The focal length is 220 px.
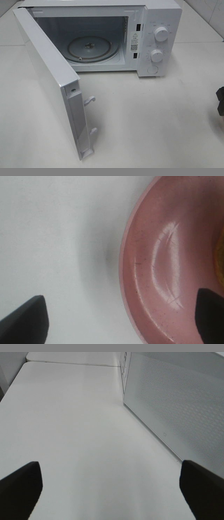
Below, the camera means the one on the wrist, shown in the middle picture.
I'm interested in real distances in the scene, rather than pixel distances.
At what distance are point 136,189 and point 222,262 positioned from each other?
9.9 centimetres

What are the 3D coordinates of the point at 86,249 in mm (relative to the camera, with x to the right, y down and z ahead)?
(-23, -10, 202)

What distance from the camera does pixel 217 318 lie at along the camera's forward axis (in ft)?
0.310

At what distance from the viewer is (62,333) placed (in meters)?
0.214

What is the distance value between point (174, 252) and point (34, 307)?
0.138 m

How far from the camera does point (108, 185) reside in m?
0.193

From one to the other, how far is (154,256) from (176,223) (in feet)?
0.117

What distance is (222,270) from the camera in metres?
0.192

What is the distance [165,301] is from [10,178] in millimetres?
178

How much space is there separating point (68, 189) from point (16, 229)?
58 mm

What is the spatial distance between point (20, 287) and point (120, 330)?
0.102 metres

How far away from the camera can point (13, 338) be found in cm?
9.1

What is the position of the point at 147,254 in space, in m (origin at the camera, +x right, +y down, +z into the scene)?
(0.033, -0.005, 0.201)

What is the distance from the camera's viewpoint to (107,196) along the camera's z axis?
7.66 inches

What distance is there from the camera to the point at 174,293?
0.694ft

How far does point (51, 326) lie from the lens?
0.698 ft

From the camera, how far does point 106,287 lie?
208mm

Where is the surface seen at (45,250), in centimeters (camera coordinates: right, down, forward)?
(-6.0, -0.8, 20.0)
